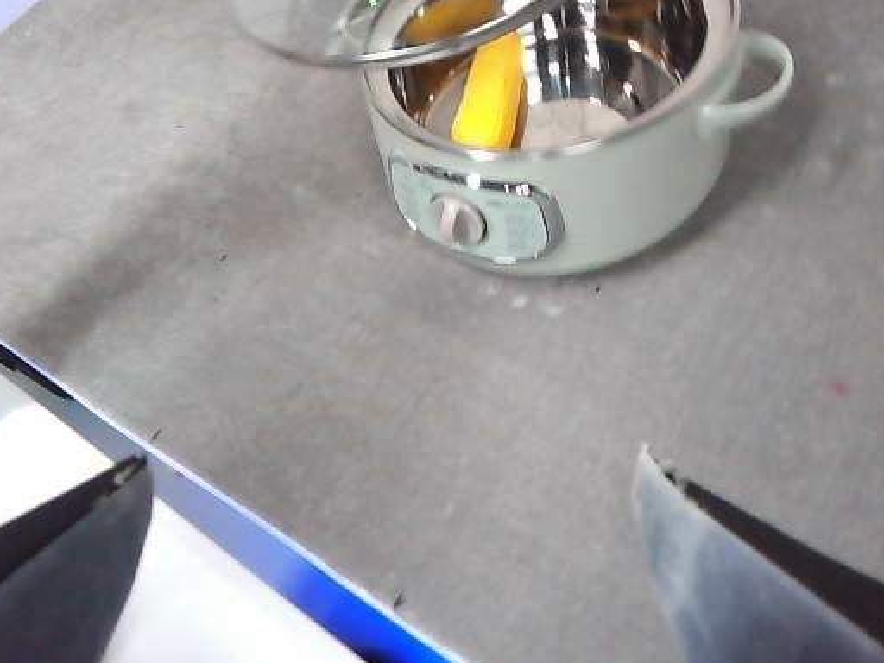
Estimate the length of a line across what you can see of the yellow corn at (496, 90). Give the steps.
True span ≈ 3.8 cm
Edge pixels: (467, 83), (521, 96)
Apparent span = sqrt((521 - 467)^2 + (96 - 83)^2) = 56 px
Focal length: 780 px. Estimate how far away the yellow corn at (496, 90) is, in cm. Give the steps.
Depth = focal length * true span / apparent span = 780 * 3.8 / 56 = 52.9 cm
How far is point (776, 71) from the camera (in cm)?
46.3
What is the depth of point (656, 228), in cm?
50.1
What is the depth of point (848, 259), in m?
0.505
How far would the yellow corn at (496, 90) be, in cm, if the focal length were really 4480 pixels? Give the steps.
Depth = focal length * true span / apparent span = 4480 * 3.8 / 56 = 304.0 cm
